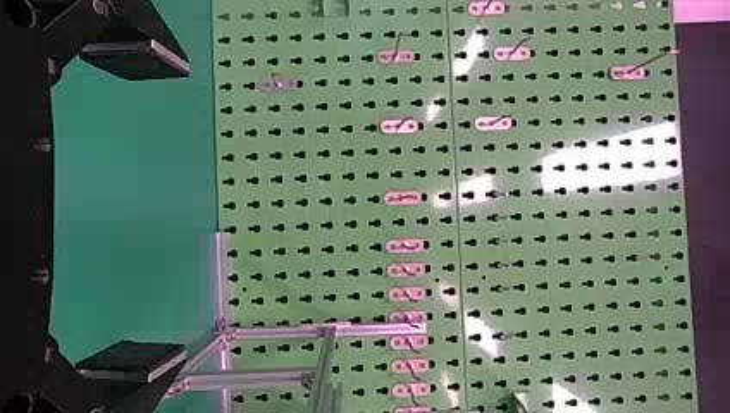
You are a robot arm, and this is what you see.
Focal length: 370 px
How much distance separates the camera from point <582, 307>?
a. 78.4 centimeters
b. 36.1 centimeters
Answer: a
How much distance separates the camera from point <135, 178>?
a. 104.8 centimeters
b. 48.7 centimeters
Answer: b
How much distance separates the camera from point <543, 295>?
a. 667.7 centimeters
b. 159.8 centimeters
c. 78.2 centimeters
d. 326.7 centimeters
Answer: c
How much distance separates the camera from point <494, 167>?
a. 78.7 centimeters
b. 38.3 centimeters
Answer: a
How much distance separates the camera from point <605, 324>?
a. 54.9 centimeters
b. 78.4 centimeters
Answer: b
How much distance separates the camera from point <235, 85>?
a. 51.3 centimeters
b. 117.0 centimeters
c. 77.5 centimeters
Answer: c
